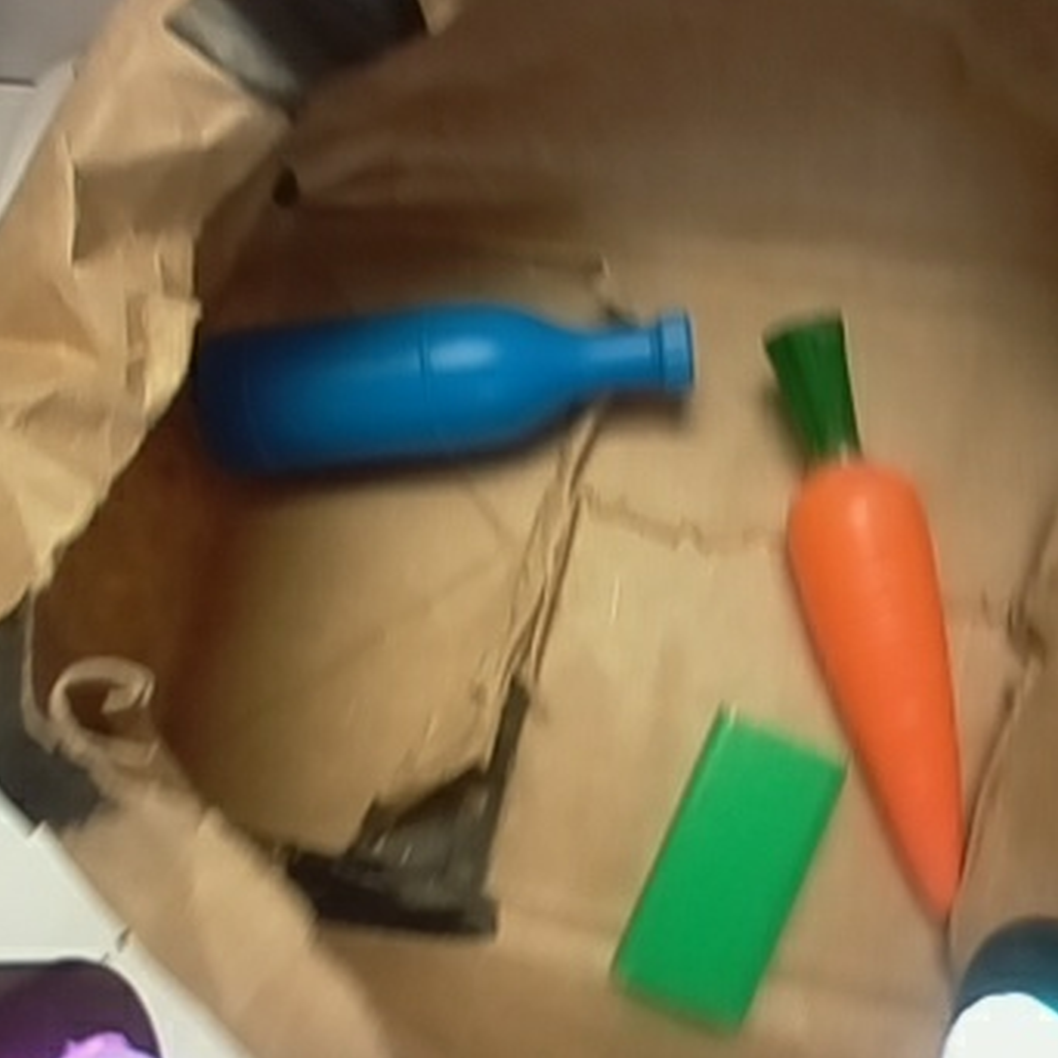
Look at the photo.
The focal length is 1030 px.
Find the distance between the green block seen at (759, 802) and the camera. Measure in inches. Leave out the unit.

8.4

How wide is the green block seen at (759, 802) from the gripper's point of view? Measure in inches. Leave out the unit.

1.1

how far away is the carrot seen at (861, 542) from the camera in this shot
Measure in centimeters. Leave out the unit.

20.5

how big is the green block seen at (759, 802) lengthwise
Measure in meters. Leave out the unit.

0.061

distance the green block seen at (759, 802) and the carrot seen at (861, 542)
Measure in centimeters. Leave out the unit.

5.7

